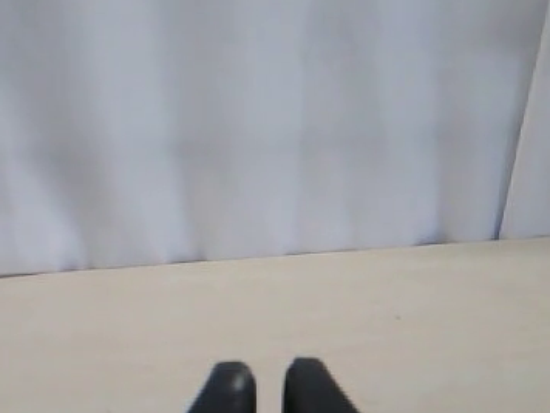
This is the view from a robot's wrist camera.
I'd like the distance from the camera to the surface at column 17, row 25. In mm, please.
635 mm
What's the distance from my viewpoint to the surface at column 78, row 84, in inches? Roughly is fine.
26 in
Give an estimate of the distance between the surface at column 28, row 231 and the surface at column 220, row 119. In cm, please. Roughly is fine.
21 cm
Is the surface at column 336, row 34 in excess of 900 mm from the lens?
nope
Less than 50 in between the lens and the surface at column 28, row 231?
yep
